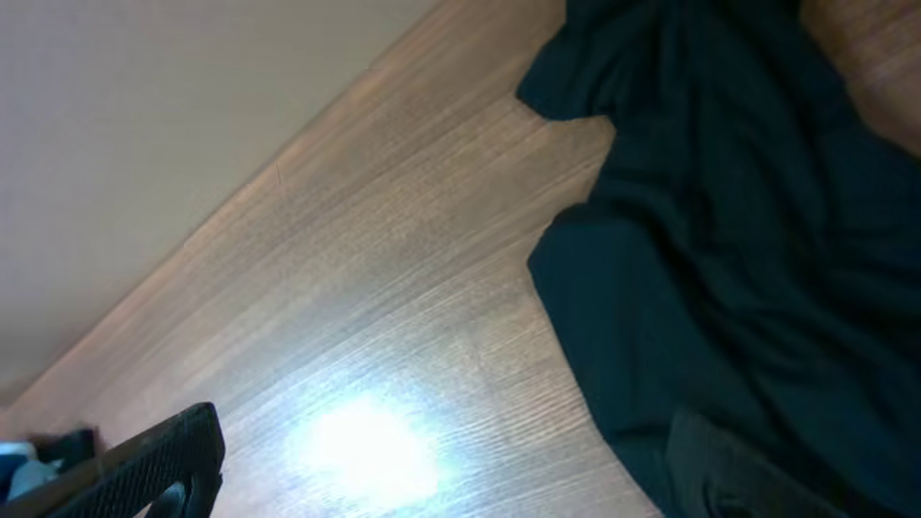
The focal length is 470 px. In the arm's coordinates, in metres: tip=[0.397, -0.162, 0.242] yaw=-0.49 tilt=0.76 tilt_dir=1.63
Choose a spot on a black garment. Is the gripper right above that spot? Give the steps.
Black garment: at (727, 272)
Where the gripper would land: (617, 377)
Error right in the image ≈ 0.067 m
Error up in the image ≈ 0.062 m
Image right, in the arm's axes = (cos(yaw), sin(yaw)) = (cos(-0.49), sin(-0.49)) = (0.882, -0.471)
Image up, in the arm's axes = (-sin(yaw), cos(yaw)) = (0.471, 0.882)
Move = error right * image right + error up * image up = 0.067 * (0.882, -0.471) + 0.062 * (0.471, 0.882) = (0.088, 0.023) m
Target = tip + move = (0.397, -0.162) + (0.088, 0.023) = (0.485, -0.139) m
Length of the move = sqrt(0.088^2 + 0.023^2) = 0.091 m
Lined up (within 0.02 m)? 0.091 >= 0.02, so no
